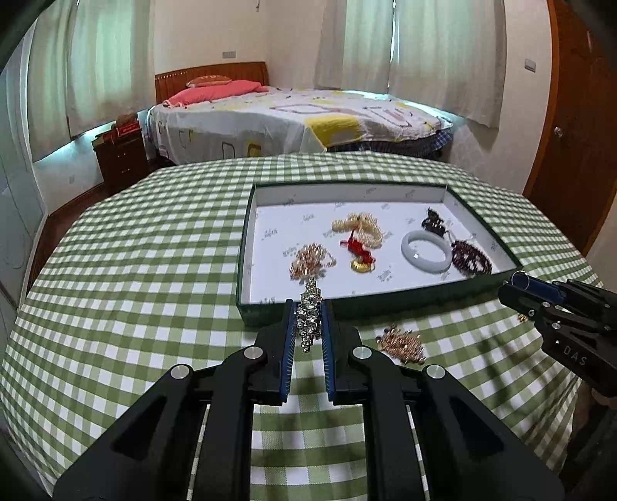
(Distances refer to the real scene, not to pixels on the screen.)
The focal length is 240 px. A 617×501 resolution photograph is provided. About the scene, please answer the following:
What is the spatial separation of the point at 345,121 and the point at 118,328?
28.19 inches

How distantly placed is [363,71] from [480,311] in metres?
1.994

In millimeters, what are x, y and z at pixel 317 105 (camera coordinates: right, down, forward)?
(34, -595, 860)

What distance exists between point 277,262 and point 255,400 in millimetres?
194

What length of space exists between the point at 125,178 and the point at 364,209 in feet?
6.752

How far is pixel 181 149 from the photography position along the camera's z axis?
3.857ft

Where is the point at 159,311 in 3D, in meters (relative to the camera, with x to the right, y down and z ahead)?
(-0.147, 0.062, 0.196)

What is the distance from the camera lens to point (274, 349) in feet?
0.265

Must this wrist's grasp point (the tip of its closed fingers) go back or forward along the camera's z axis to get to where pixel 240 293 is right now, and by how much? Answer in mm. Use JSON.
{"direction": "forward", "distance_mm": 55}

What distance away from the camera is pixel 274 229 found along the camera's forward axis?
298 mm

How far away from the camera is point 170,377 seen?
59 mm

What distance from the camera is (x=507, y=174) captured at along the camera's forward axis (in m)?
1.200

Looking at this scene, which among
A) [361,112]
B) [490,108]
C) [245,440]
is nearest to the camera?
[245,440]

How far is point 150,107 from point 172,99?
9.86 inches

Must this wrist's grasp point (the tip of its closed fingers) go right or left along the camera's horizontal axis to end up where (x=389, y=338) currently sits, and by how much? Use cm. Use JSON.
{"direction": "right", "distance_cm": 6.8}

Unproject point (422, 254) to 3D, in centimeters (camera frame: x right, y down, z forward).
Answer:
(13.9, 0.8, 26.8)

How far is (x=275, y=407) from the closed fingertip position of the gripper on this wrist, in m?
0.083

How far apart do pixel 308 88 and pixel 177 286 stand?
2488mm

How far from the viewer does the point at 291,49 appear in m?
1.898

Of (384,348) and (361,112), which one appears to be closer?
(384,348)

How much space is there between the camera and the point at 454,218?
336 mm

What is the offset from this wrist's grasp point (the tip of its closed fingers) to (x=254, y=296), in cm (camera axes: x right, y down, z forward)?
(-5.1, 1.0, 8.6)

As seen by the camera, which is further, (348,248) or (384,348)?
(348,248)

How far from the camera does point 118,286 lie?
0.213 meters

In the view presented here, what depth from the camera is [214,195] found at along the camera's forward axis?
37.2cm

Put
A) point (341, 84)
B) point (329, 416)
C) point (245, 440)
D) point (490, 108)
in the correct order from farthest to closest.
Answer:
point (341, 84)
point (490, 108)
point (329, 416)
point (245, 440)

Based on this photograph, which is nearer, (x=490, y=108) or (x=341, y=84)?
(x=490, y=108)
